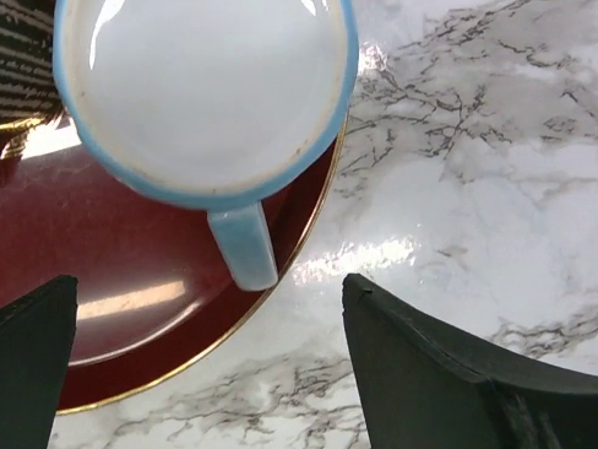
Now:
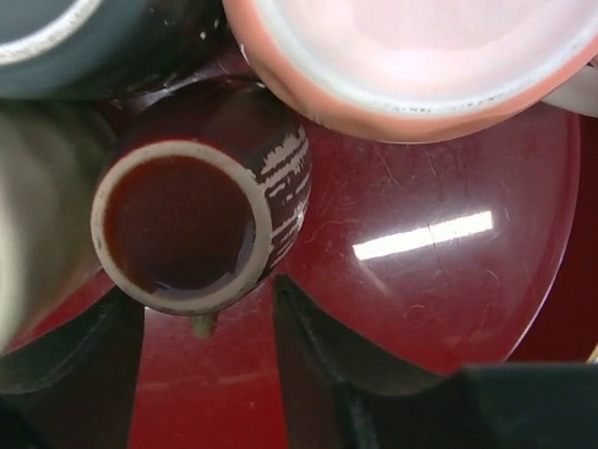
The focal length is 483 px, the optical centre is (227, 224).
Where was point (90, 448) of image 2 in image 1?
on the gripper
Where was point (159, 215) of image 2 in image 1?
out of view
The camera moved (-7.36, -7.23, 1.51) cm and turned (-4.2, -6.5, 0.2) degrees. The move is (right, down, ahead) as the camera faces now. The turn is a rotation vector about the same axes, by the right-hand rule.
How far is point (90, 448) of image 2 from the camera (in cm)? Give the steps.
In image 1: it moves with the camera, so can't triangulate
Depth ≈ 9.1 cm
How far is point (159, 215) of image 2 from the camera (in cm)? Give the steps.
In image 1: out of view, so can't triangulate
Depth ≈ 11.2 cm
